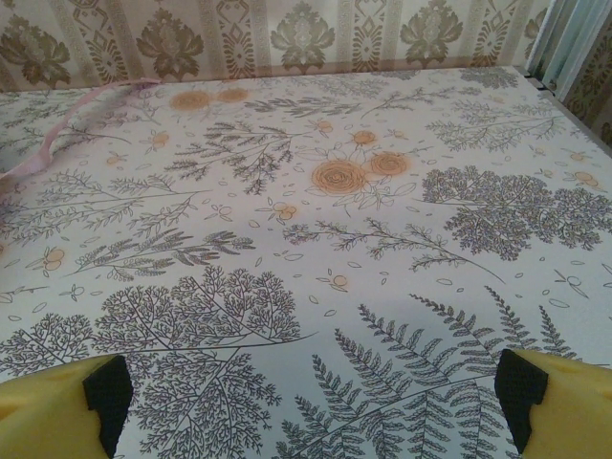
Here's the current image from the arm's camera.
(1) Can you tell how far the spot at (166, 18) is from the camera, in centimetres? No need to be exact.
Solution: 38cm
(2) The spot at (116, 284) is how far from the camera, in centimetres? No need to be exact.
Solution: 21cm
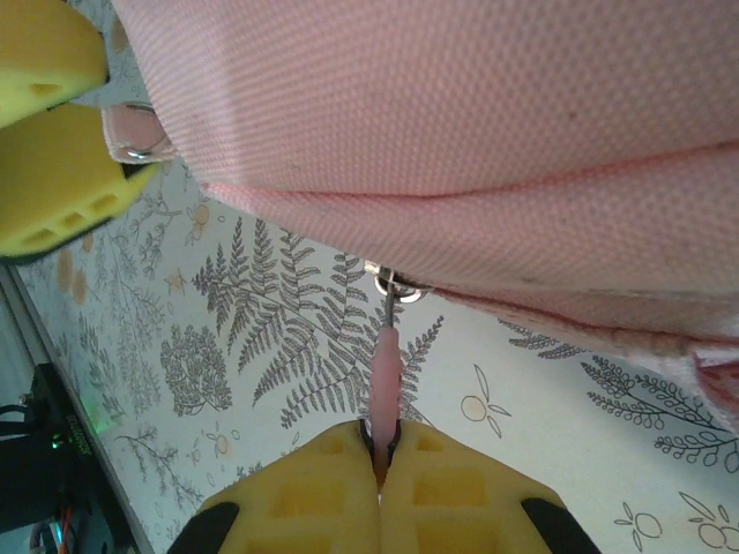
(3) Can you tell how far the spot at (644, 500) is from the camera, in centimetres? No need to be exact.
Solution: 11cm
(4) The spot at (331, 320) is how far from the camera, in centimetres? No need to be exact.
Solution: 18cm
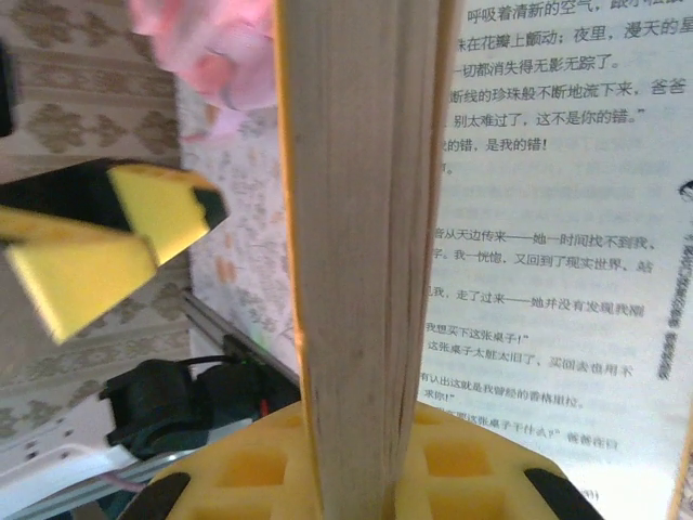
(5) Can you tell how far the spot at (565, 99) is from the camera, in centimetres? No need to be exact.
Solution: 17cm
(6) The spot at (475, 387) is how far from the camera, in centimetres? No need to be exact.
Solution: 23cm
